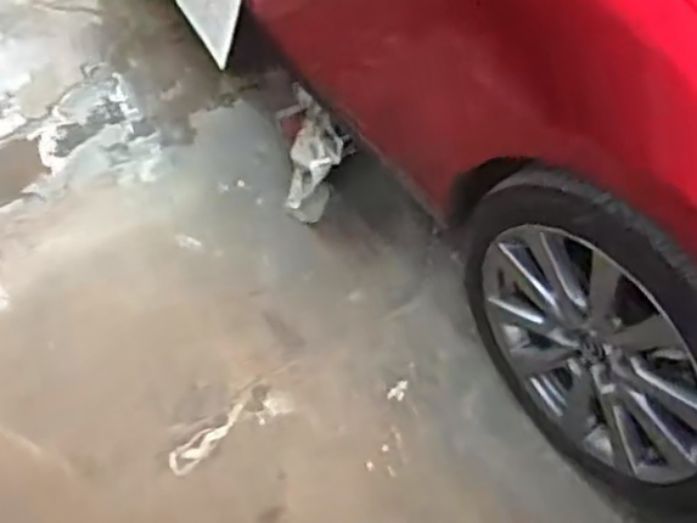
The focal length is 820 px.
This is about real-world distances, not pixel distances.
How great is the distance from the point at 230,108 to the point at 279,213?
36.7cm

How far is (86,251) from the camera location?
70.77 inches

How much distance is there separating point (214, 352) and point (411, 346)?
406mm

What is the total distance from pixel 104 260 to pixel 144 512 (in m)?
0.574

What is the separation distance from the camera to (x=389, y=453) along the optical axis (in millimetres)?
1626

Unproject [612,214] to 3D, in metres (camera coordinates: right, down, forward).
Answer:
(0.375, -0.067, 1.191)

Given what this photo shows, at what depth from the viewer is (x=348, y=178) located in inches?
73.03

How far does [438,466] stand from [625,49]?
0.851 meters

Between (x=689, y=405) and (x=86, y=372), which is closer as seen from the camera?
(x=689, y=405)

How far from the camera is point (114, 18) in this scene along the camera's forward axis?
2185mm

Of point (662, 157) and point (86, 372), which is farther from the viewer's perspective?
point (86, 372)

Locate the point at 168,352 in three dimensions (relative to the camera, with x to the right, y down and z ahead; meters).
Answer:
(-0.361, 0.182, 1.637)

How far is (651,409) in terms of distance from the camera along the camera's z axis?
134.8 cm

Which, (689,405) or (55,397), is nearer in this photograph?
(689,405)

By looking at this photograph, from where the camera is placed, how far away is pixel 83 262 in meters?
1.778

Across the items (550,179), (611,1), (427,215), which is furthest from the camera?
(427,215)

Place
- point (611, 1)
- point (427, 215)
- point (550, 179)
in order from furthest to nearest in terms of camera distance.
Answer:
point (427, 215) > point (550, 179) > point (611, 1)

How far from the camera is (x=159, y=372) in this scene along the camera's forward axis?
1.607 metres

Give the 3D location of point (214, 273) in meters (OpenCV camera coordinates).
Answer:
(-0.288, 0.025, 1.763)

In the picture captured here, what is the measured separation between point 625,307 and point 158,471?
87.0cm

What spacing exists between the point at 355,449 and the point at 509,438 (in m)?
0.309

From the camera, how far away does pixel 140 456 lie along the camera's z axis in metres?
1.510

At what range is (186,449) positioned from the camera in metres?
1.554
